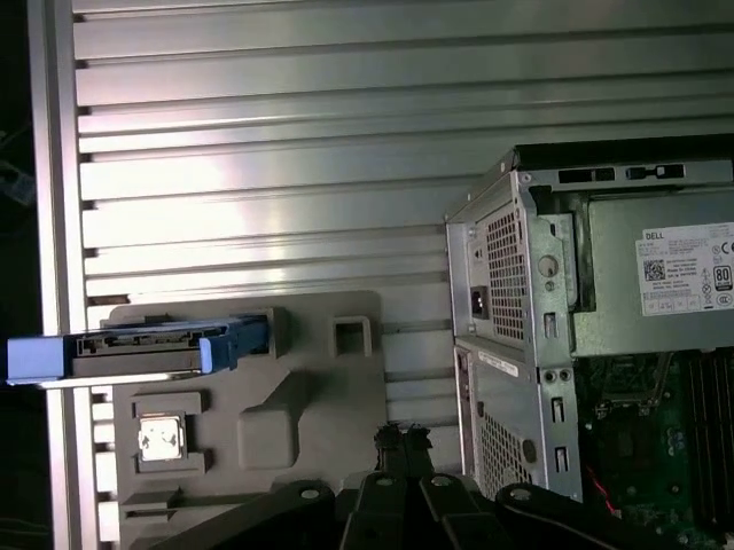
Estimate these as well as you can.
Operator: I'd like the distance from the camera to the grey fixture tray near <350, 395>.
Robot: About 366mm
Operator: Now find how far pixel <551, 256> is from the grey fixture tray near <350, 395>.
Robot: About 215mm
Operator: I need the depth offset of pixel <25, 267> relative to pixel <666, 332>, please.
Robot: About 955mm
Operator: If I'm looking through this camera, how far away is pixel <551, 256>?
Robot: About 205mm
Operator: Along the viewing direction, how far away is pixel <189, 348>?
Robot: About 217mm
Operator: Straight-line distance, pixel <256, 358> to pixel <25, 267>?
Robot: About 1147mm
